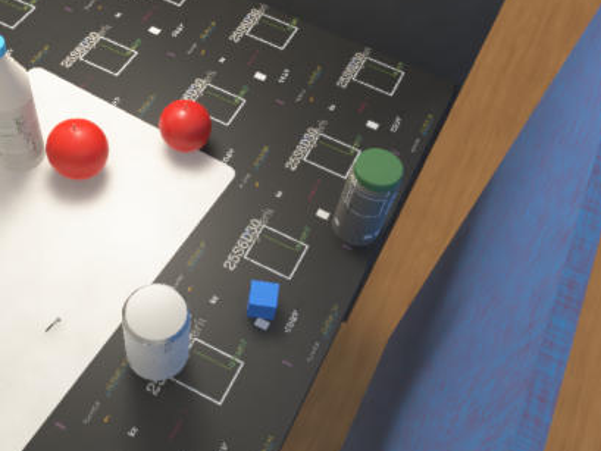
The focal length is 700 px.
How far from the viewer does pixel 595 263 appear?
213.7cm

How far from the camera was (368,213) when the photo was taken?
0.89 meters

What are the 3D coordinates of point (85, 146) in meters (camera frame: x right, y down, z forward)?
(-0.280, -0.104, 0.894)

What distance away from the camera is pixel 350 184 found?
877 millimetres

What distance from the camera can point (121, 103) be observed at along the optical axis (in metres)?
1.04

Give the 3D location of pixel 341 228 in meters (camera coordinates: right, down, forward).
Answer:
(0.054, 0.004, 0.939)

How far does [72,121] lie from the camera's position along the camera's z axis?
0.91 meters

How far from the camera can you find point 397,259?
2.03 meters

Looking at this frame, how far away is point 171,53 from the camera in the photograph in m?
1.11

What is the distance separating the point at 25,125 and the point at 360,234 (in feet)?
1.50

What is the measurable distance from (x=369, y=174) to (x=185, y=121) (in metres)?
0.27

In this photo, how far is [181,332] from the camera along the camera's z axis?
0.73 meters

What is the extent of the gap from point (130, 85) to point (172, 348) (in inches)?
19.17
